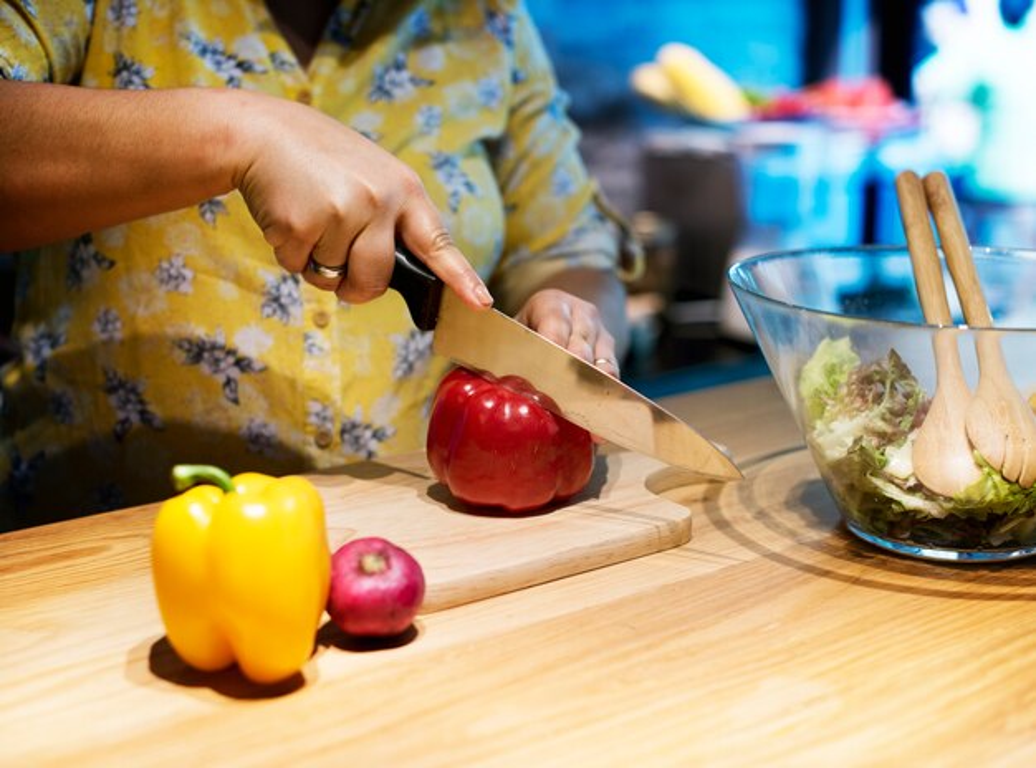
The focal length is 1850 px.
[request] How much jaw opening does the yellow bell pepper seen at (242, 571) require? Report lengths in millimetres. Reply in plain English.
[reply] The physical width of the yellow bell pepper seen at (242, 571) comes out to 81 mm.
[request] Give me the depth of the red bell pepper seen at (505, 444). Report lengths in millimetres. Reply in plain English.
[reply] The red bell pepper seen at (505, 444) sits 1037 mm from the camera.
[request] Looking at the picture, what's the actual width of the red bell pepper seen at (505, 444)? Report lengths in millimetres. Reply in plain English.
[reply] From the image, the width of the red bell pepper seen at (505, 444) is estimated at 96 mm.
